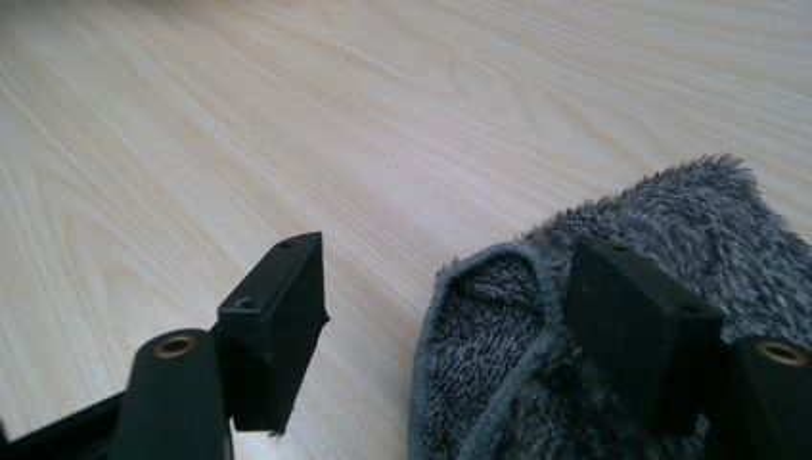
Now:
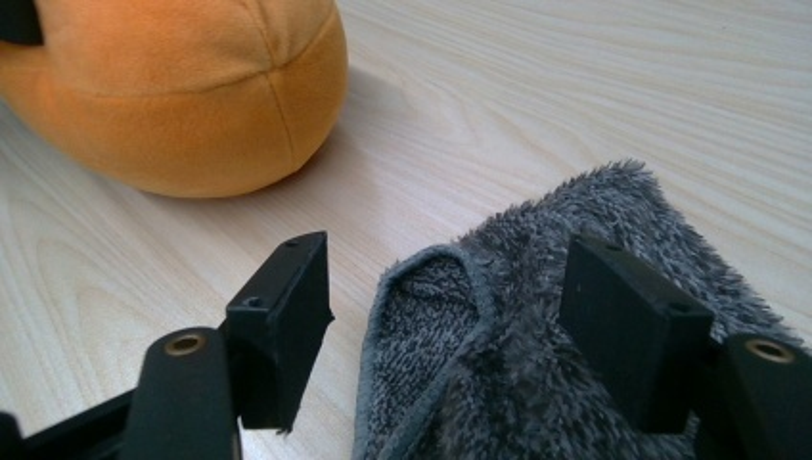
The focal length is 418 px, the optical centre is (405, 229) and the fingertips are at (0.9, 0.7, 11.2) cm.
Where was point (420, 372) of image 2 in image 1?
[479, 383]
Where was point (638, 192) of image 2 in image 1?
[736, 192]
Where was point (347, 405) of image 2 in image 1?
[397, 415]
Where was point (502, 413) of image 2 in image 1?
[586, 442]
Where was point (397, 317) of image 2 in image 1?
[453, 320]
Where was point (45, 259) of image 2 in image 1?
[73, 237]
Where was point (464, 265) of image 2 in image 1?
[533, 267]
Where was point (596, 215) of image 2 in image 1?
[687, 217]
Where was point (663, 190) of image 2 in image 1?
[762, 191]
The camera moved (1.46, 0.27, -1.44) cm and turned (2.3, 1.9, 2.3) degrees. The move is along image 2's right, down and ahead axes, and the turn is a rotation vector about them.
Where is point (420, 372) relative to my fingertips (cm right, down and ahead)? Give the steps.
Same point in image 1: (479, 383)
Lens distortion: small
With the camera's turn undone = (479, 383) rotated by (-2.3, -1.9, -2.3) degrees = (472, 399)
Shift in x = 472 - 420 = 52 px
Pixels from centre = 472 - 405 = 67 px
Depth = (focal length · move right - pixels from centre · move ahead) / shift = (418 · 1.46 - 67 · (-1.44)) / 52 = (610.28 - (-96.48)) / 52 = 706.76 / 52 = 13.6 cm
Right of the camera = (x - centre x) · depth / focal length = (420 - 405) · 13.6 / 418 = 0.5 cm
Down from the camera = (y - centre y) · depth / focal length = (372 - 229) · 13.6 / 418 = 4.7 cm
Offset = (right, down, depth) - fingertips = (0.5, 4.7, 13.6) - (0.9, 0.7, 11.2) = (-0.4, 4.0, 2.4) cm
Between the fingers? no
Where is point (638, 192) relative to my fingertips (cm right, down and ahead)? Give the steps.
Same point in image 1: (736, 192)
Lens distortion: small
With the camera's turn undone = (736, 192) rotated by (-2.3, -1.9, -2.3) degrees = (712, 197)
Shift in x = 712 - 638 = 74 px
Pixels from centre = 712 - 405 = 307 px
Depth = (focal length · move right - pixels from centre · move ahead) / shift = (418 · 1.46 - 307 · (-1.44)) / 74 = (610.28 - (-442.08)) / 74 = 1052.36 / 74 = 14.2 cm
Right of the camera = (x - centre x) · depth / focal length = (638 - 405) · 14.2 / 418 = 7.9 cm
Down from the camera = (y - centre y) · depth / focal length = (192 - 229) · 14.2 / 418 = -1.3 cm
Offset = (right, down, depth) - fingertips = (7.9, -1.3, 14.2) - (0.9, 0.7, 11.2) = (7.0, -2.0, 3.0) cm
Between the fingers? no
